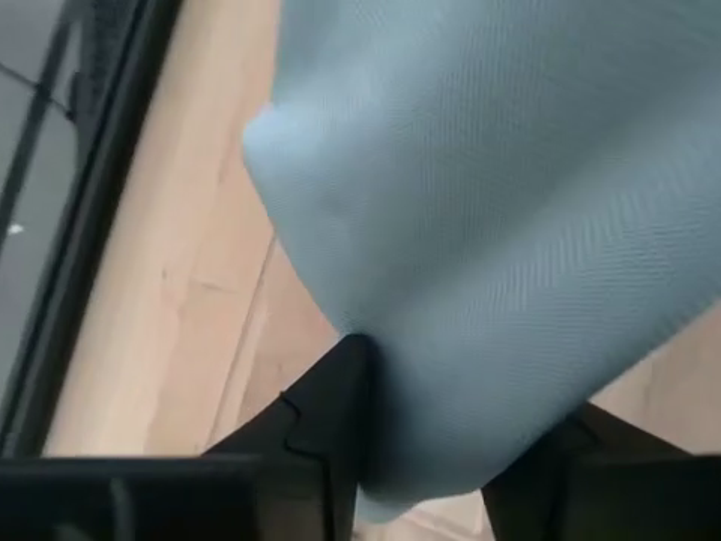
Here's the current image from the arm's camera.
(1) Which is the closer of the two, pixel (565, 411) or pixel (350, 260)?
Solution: Pixel (565, 411).
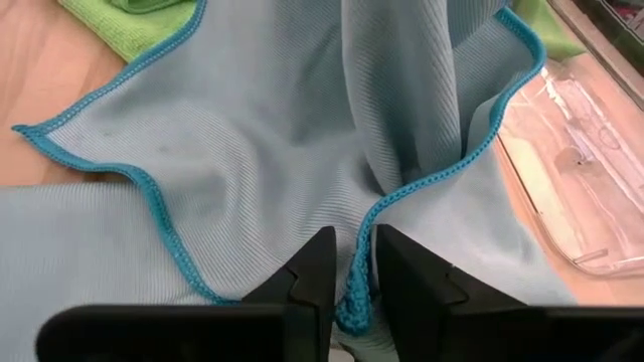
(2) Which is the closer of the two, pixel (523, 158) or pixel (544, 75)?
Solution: Pixel (523, 158).
